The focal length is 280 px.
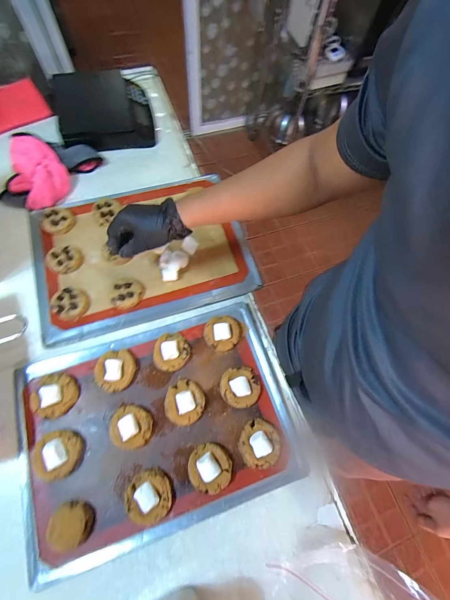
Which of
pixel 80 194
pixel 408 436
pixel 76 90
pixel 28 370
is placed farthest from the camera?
pixel 76 90

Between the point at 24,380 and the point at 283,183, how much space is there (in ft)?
1.901

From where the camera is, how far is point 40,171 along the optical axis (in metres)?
0.639

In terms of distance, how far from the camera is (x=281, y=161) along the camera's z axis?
39.9 centimetres

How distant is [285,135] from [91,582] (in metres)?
2.016

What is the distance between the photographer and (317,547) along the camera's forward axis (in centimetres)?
44.2

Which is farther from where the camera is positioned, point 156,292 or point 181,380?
point 156,292

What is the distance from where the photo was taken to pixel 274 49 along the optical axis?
1.612 meters

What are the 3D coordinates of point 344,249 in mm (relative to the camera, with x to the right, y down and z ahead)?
(682, -286, 1612)

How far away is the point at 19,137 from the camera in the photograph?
685 millimetres

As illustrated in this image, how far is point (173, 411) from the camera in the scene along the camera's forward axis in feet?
1.618

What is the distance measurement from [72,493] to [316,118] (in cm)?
223.7

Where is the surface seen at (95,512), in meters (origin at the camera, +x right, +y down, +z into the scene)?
(-0.207, 0.339, 0.450)

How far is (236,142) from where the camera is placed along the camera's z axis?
1939 millimetres

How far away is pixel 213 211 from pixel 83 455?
18.10 inches

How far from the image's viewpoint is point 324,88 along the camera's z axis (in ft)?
4.289

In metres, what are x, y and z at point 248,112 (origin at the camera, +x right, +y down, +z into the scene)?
(0.162, -1.297, 1.956)

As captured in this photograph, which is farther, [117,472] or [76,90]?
[76,90]

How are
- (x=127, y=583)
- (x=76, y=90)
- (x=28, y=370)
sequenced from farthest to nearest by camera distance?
1. (x=76, y=90)
2. (x=28, y=370)
3. (x=127, y=583)

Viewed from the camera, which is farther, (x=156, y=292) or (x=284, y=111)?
(x=284, y=111)

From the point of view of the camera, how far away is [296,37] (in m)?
1.120

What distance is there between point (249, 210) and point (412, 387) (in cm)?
31.8

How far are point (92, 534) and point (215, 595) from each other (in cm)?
21.0
